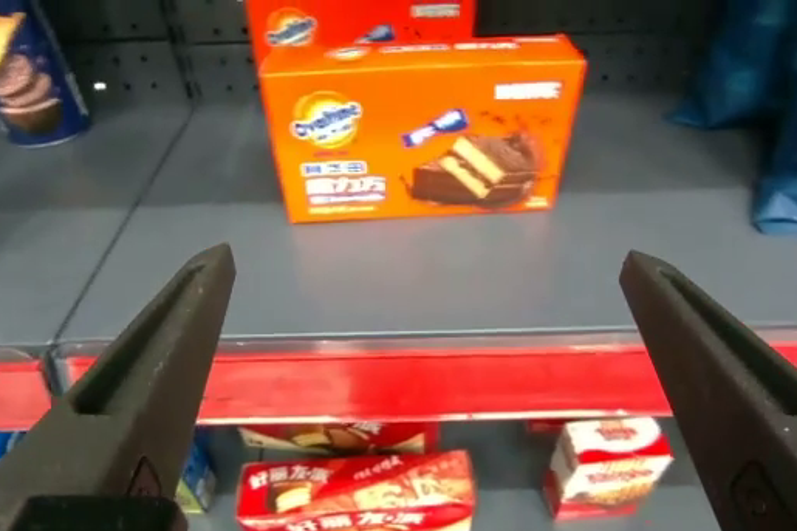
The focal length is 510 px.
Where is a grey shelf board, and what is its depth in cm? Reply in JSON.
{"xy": [492, 273], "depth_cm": 28.6}
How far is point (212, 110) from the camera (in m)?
0.442
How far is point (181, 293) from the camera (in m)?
0.100
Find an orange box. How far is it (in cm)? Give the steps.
Location: (420, 126)
Opposite edges: (270, 137), (573, 121)
Apparent size = √((573 - 270)² + (137 - 121)²) = 303 px
Physical size ≈ 16.9 cm
Depth = focal length · physical size / apparent size = 510 · 16.9 / 303 = 28.4 cm
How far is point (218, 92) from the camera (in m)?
0.448
